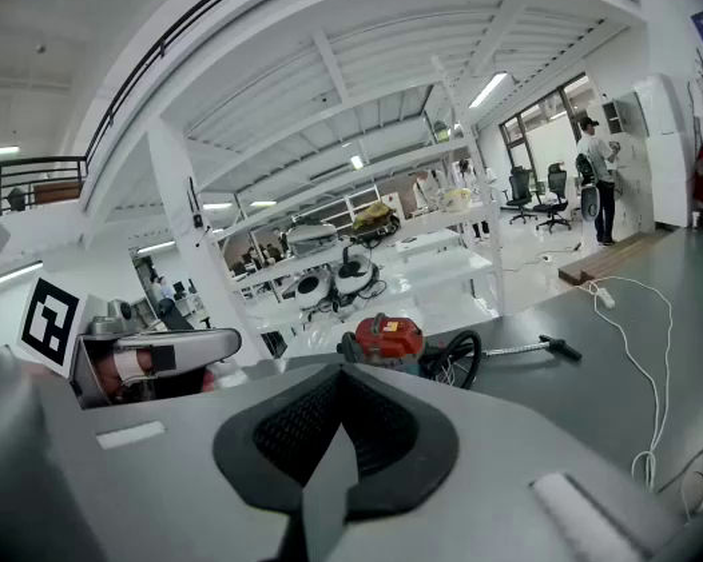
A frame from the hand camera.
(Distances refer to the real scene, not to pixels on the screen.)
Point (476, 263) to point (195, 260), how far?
2.1 m
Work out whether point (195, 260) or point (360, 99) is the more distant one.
point (195, 260)
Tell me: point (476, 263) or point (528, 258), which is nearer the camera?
point (476, 263)
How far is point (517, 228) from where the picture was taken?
3.4 m
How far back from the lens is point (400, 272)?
1.6 m
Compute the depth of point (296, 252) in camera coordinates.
1.5 m
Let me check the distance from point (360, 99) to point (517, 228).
4.2 m
